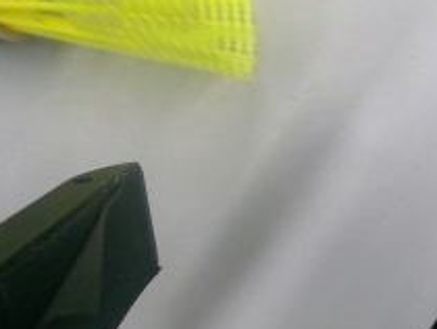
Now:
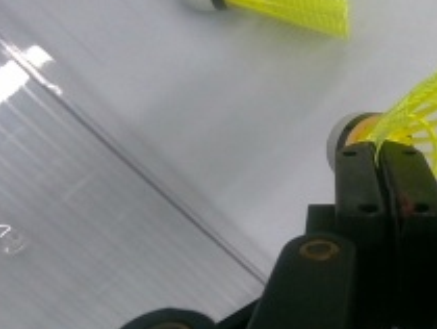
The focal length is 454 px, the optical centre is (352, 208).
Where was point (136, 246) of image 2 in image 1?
out of view
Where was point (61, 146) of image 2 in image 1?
out of view
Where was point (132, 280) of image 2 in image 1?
out of view
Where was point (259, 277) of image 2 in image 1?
out of view
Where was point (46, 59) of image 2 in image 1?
out of view
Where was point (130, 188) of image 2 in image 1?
out of view
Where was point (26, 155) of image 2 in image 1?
out of view
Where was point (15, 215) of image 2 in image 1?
out of view
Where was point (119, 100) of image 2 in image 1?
out of view
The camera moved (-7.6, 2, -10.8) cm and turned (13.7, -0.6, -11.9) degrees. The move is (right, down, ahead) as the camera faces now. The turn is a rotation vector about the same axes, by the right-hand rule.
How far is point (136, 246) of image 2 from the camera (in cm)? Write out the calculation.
In image 1: out of view, so can't triangulate
Depth ≈ 22.7 cm
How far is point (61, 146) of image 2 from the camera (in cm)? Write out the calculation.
In image 1: out of view, so can't triangulate
Depth ≈ 21.4 cm
